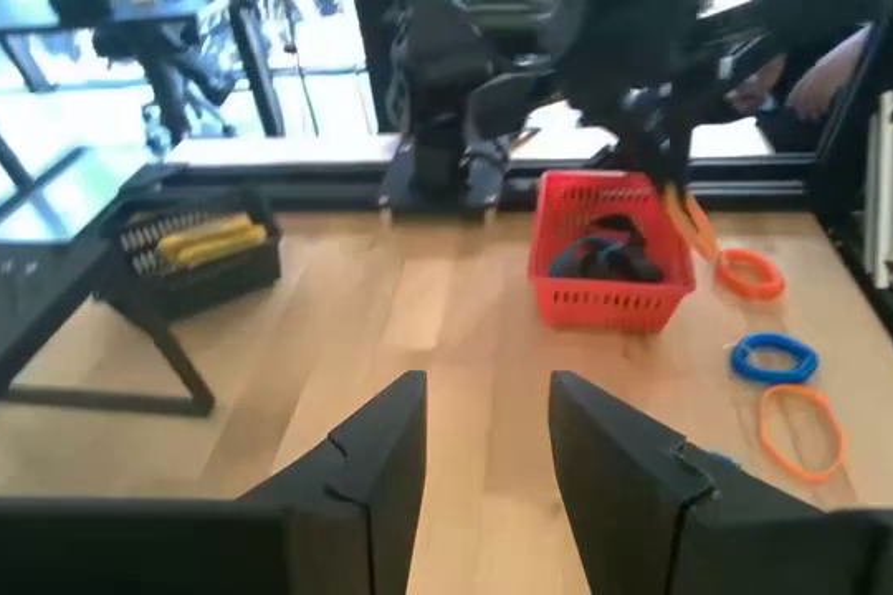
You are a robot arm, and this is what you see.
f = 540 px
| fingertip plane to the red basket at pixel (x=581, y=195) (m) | 0.39 |
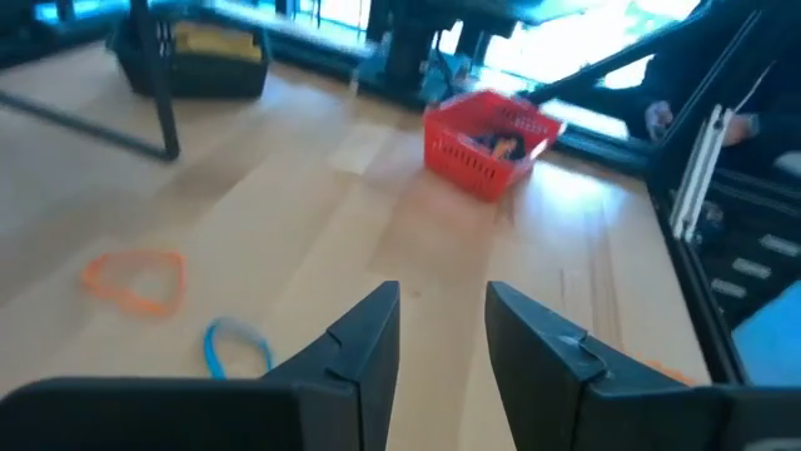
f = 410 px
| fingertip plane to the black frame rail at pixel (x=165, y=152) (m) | 0.28 |
